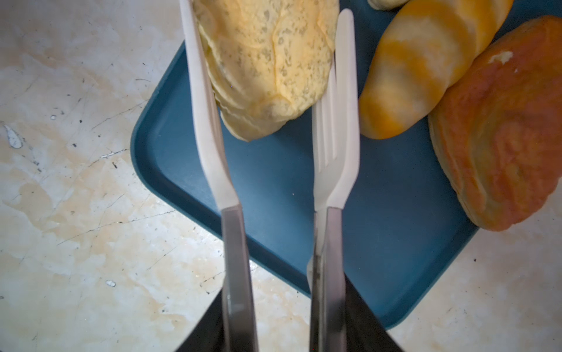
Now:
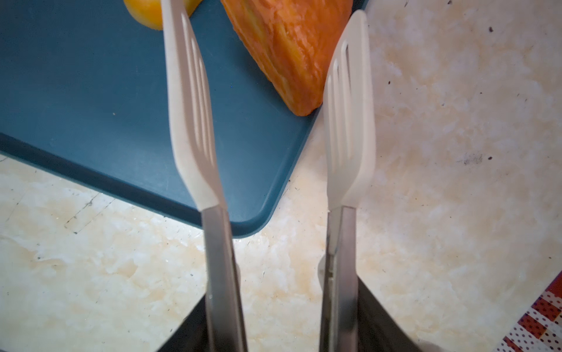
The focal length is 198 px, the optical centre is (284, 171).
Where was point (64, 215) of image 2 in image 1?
[204, 273]
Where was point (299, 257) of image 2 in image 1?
out of view
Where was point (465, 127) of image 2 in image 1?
out of view
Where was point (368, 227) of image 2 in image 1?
[479, 335]
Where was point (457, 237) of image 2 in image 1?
out of view
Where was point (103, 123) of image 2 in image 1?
[278, 199]
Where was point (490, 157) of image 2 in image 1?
out of view
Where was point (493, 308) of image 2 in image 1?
out of view
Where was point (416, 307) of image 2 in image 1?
out of view
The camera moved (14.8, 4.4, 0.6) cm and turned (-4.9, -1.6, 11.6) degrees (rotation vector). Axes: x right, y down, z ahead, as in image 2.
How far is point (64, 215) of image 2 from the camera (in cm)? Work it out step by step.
Match in image 1: (204, 273)
Lens distortion: small, but non-square pixels can throw off triangulation
Depth ≈ 17.6 cm
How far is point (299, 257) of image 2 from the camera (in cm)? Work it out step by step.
Match in image 1: out of view, so can't triangulate
Depth ≈ 20.6 cm
